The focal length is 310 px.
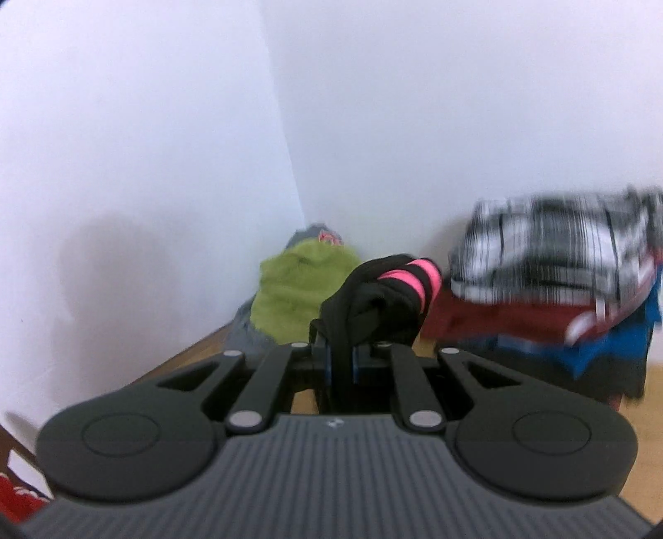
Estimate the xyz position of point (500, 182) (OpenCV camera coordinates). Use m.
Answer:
(0.327, -0.213, 0.533)

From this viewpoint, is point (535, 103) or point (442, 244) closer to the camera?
point (535, 103)

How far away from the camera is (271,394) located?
72mm

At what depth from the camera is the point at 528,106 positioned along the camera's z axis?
0.418 m

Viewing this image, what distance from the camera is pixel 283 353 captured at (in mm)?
98

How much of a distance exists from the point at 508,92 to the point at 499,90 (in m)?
0.020

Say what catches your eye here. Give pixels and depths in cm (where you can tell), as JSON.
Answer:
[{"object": "white wall", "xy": [414, 104]}, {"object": "green cloth", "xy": [303, 286], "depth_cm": 88.7}, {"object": "tabletop", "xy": [651, 382]}]

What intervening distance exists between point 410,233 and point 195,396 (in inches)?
28.63

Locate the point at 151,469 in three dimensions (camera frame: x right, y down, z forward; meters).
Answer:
(-0.035, 0.034, 0.042)

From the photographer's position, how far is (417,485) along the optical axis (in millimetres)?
43

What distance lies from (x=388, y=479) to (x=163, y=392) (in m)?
0.056

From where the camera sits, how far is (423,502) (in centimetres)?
3.9

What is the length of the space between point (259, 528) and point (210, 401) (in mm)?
40

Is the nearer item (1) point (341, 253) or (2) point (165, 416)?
(2) point (165, 416)

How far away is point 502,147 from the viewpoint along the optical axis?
1.630ft

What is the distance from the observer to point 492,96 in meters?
0.456

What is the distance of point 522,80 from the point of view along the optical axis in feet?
1.304
